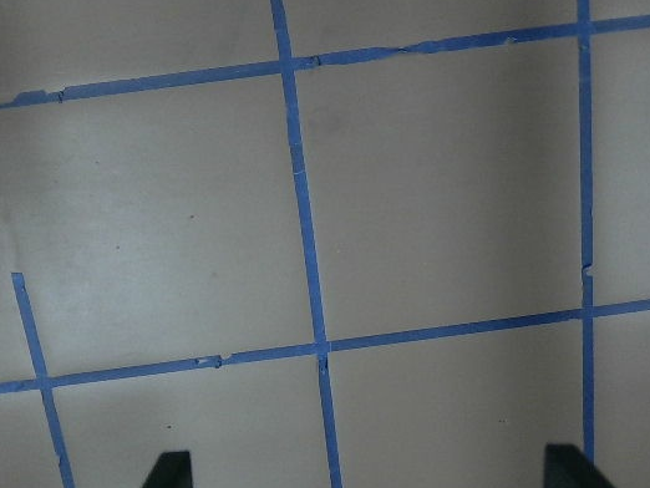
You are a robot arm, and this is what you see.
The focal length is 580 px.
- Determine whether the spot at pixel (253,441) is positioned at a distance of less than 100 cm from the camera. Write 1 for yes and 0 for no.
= 1
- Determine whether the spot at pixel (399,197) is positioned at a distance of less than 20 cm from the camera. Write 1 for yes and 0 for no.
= 0
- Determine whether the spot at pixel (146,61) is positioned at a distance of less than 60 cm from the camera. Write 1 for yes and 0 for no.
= 1
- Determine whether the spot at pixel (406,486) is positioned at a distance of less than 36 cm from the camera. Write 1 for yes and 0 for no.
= 0
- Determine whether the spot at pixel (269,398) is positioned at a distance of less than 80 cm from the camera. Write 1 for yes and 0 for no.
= 1
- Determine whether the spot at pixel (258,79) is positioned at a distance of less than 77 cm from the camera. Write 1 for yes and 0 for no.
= 1
